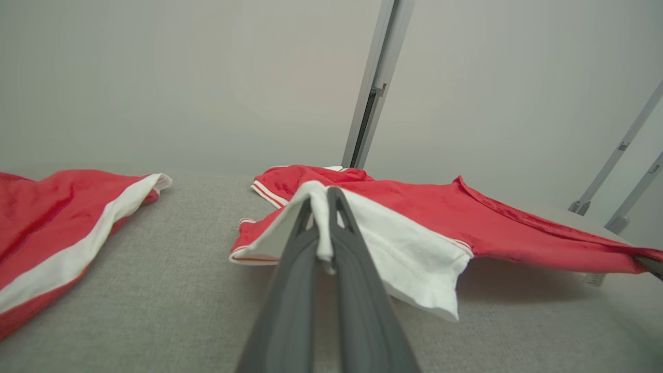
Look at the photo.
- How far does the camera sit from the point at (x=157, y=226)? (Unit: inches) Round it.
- ~10 in
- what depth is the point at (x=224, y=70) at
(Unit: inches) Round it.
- ~24 in
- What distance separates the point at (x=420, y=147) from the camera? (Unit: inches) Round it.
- ~32 in
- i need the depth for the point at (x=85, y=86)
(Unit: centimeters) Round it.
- ~56 cm
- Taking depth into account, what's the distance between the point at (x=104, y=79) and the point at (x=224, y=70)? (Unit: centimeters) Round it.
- ~28 cm
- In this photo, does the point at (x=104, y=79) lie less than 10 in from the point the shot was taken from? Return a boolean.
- false
